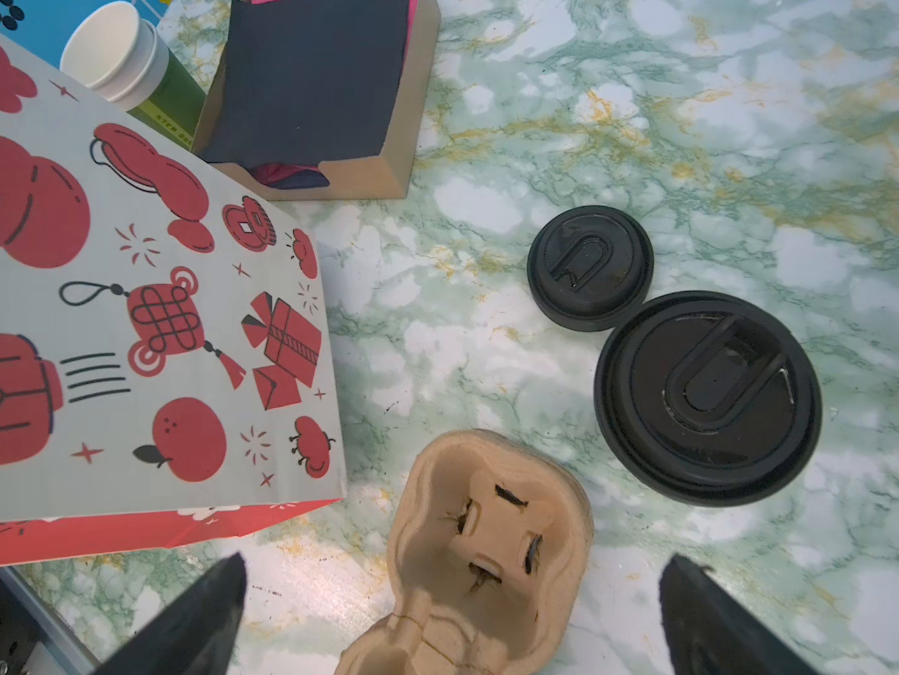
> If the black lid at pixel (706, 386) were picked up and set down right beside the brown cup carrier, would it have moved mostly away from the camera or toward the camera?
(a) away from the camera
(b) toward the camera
a
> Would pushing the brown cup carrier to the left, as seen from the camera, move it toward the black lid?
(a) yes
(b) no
b
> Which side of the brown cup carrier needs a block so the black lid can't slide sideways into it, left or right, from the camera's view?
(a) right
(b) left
a
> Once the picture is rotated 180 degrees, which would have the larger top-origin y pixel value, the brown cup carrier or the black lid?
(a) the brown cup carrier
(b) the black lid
b
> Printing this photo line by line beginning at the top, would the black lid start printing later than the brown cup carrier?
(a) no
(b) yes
a
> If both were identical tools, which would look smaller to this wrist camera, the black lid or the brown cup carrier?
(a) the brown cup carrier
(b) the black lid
a
